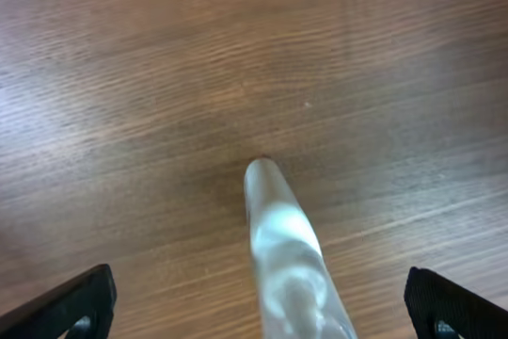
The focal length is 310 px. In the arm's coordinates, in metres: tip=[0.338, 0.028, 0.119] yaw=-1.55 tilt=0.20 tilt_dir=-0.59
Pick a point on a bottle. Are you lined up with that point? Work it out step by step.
Bottle: at (303, 314)
Going straight down, the gripper lands at: (258, 231)
Offset right in the image ≈ 0.013 m
Offset up in the image ≈ -0.017 m
Image right, in the arm's axes = (cos(yaw), sin(yaw)) = (cos(-1.55), sin(-1.55)) = (0.021, -1.000)
Image up, in the arm's axes = (-sin(yaw), cos(yaw)) = (1.000, 0.021)
Move = offset right × image right + offset up × image up = 0.013 × (0.021, -1.000) + (-0.017) × (1.000, 0.021) = (-0.017, -0.013) m
New position = tip + move = (0.338, 0.028) + (-0.017, -0.013) = (0.321, 0.015) m
Length of the move = √((-0.017)² + (-0.013)²) = 0.021 m
Lined up (within 0.02 m)? 0.021 ≥ 0.02, so no
